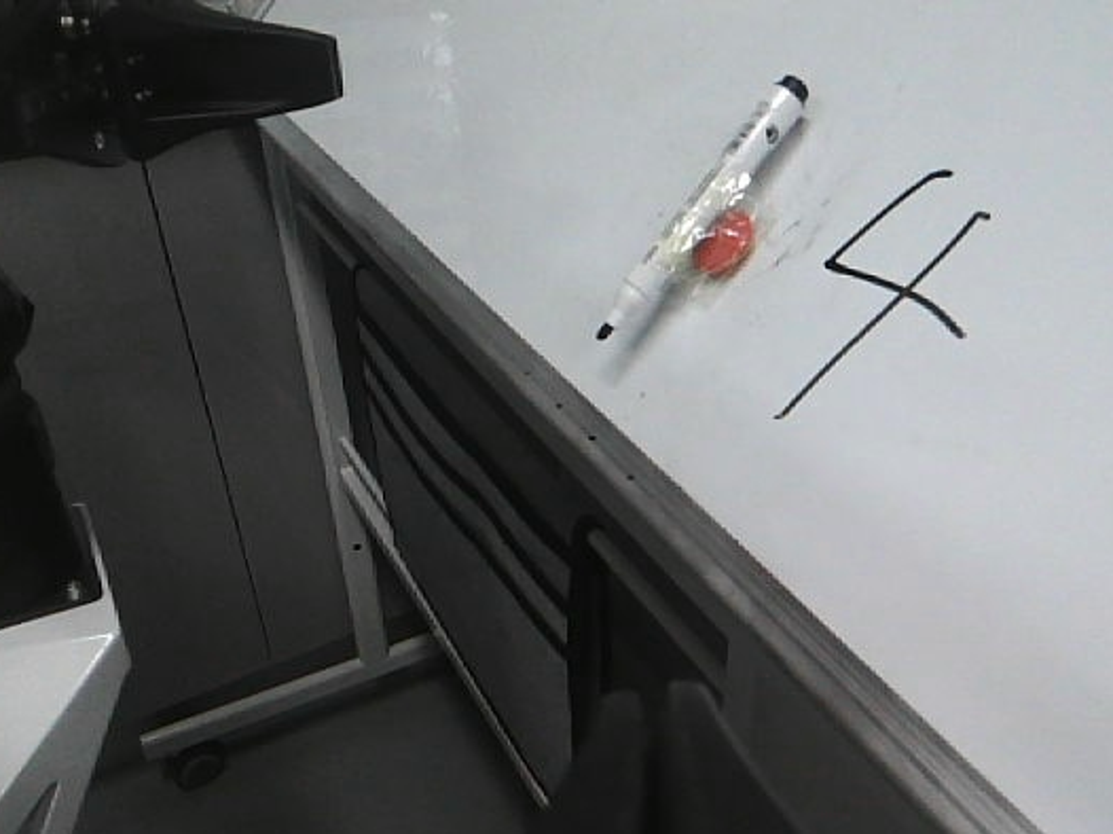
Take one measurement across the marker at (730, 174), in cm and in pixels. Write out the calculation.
Real span ≈ 12.7 cm
Opposite edges: (608, 338), (801, 80)
Span in the image = √((801 - 608)² + (338 - 80)²) = 322 px
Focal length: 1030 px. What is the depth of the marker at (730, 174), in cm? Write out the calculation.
Distance from the camera = focal length × real span / span in the image = 1030 × 12.7 / 322 = 40.6 cm
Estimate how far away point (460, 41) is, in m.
0.643
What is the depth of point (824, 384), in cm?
36.9
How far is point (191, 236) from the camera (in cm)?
101.0
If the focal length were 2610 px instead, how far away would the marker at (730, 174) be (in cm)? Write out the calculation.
Distance from the camera = focal length × real span / span in the image = 2610 × 12.7 / 322 = 102.9 cm
